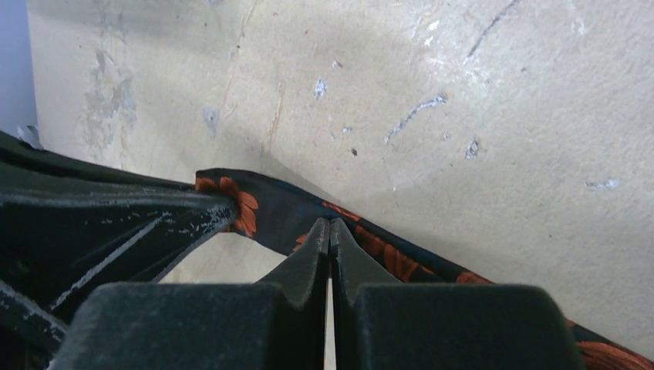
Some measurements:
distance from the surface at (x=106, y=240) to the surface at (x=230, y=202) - 5.4 cm
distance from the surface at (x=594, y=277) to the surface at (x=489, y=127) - 5.6 cm
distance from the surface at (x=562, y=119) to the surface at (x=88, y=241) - 17.1 cm
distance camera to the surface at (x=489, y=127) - 11.1 cm
